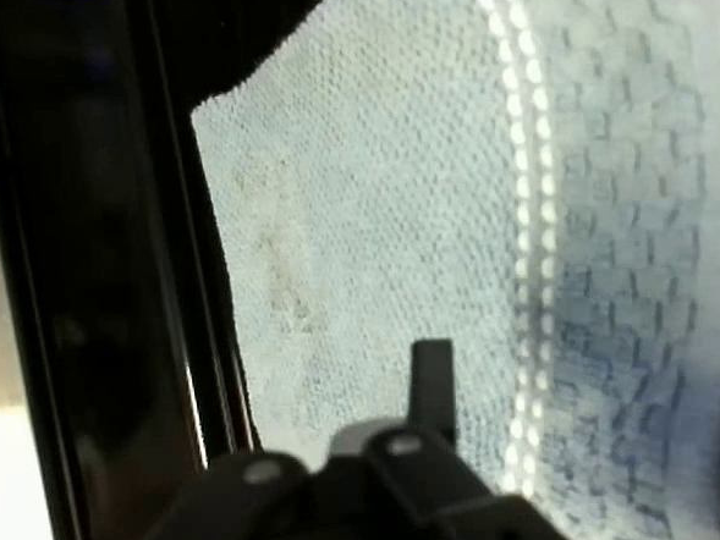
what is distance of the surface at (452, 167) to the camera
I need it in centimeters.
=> Roughly 22 centimeters.
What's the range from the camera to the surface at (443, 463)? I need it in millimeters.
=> Somewhere near 119 millimeters.
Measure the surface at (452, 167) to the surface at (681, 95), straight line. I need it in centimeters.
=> Somewhere around 9 centimeters.
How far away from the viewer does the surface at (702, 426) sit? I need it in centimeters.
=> Depth: 14 centimeters.
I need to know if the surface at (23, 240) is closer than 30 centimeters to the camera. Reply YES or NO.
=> NO
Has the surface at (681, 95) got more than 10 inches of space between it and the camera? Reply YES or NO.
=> NO
